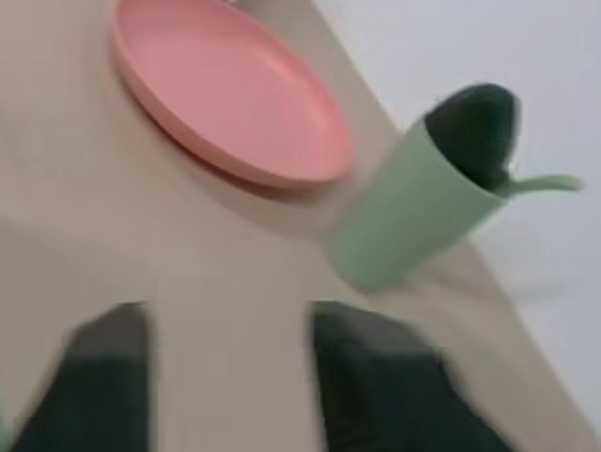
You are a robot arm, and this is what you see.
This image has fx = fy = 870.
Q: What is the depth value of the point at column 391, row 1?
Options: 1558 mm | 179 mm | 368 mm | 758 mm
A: 758 mm
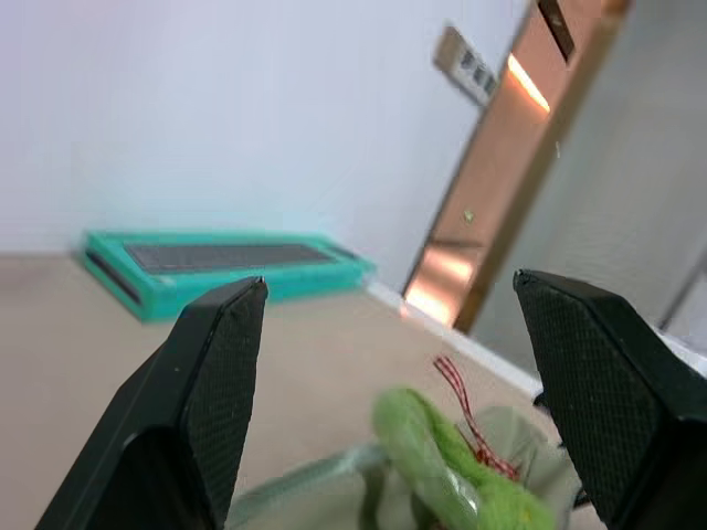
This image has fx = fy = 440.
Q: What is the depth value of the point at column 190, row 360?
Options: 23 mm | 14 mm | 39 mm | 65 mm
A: 65 mm
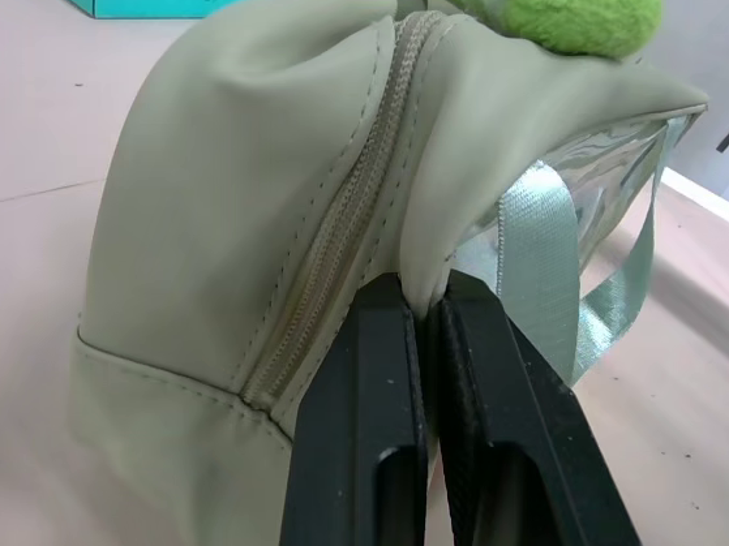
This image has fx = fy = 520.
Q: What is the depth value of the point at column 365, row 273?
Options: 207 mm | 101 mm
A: 101 mm
